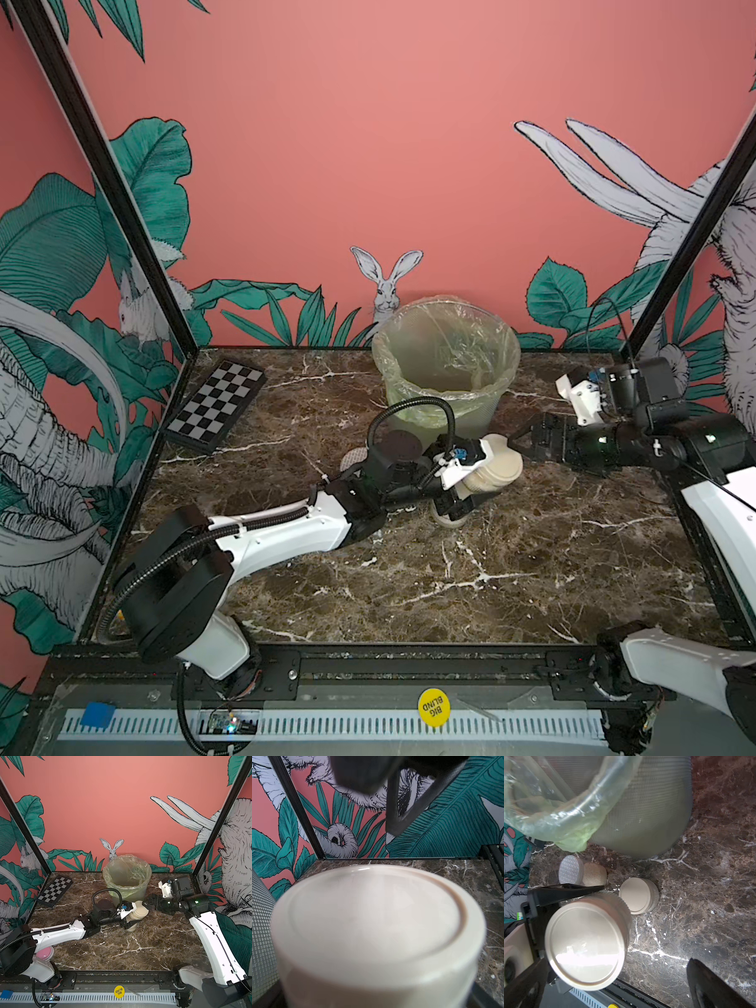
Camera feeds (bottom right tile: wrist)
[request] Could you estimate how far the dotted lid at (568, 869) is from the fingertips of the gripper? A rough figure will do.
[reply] roughly 12 inches
